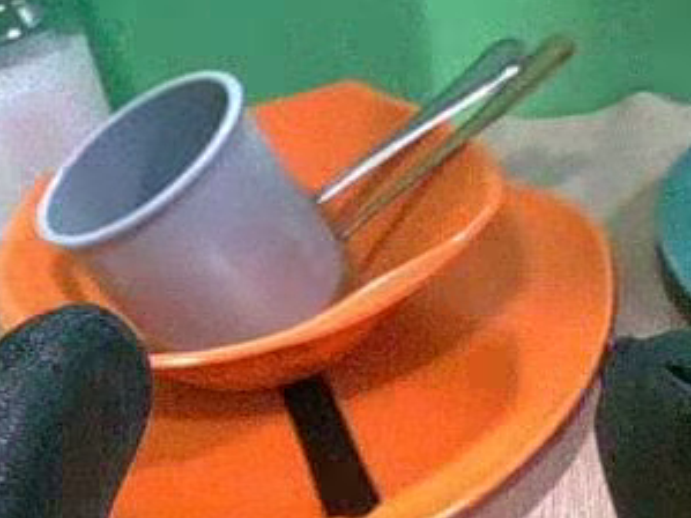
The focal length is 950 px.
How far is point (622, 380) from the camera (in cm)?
9.5
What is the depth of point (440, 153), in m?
0.34
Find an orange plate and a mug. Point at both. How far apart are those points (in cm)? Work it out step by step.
Orange plate: at (472, 375), depth ≈ 30.7 cm
Mug: at (174, 202), depth ≈ 27.8 cm
Difference in the image plane ≈ 10.7 cm
Depth difference = 30.7 - 27.8 = 2.9 cm
Straight-line distance = sqrt(difference in the image plane^2 + depth difference^2) = sqrt(10.7^2 + 2.9^2) = 11.1 cm
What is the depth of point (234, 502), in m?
0.29
